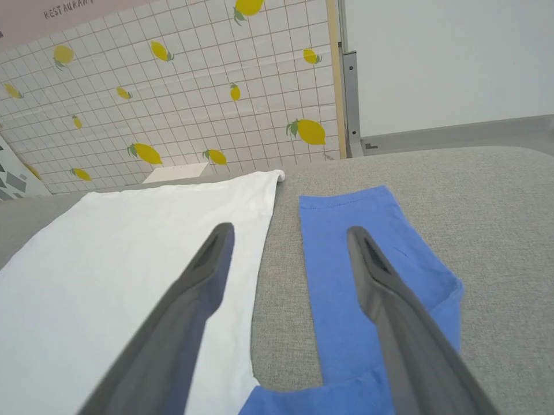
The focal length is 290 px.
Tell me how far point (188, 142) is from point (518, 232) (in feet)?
3.061

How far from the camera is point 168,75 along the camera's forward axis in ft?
2.769

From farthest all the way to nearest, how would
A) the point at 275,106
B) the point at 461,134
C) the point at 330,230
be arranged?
the point at 461,134 → the point at 275,106 → the point at 330,230

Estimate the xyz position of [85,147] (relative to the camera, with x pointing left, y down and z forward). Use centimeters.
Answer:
(71.5, -22.4, 105.9)

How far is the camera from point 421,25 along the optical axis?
824mm

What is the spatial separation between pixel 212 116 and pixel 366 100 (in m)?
0.528

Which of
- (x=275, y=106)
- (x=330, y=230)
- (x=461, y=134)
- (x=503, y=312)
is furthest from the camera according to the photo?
(x=461, y=134)

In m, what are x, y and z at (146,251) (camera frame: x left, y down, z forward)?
(0.146, 0.050, 0.322)

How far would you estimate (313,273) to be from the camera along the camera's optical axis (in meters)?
0.247

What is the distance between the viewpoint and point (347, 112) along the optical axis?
0.992 metres

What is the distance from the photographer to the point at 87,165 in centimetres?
111.4

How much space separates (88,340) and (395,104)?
1.049 meters

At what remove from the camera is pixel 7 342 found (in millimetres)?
263

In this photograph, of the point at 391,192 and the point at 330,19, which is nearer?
the point at 391,192

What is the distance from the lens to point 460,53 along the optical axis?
0.852 meters

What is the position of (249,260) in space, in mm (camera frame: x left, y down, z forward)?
(27, 52, 279)

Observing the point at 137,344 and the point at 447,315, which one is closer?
the point at 137,344

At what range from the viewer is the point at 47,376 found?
8.93 inches

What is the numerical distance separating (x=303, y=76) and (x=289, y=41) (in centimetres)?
9.6

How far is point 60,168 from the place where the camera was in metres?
1.143

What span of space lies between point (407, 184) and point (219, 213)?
22.6 cm

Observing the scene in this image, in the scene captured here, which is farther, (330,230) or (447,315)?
(330,230)
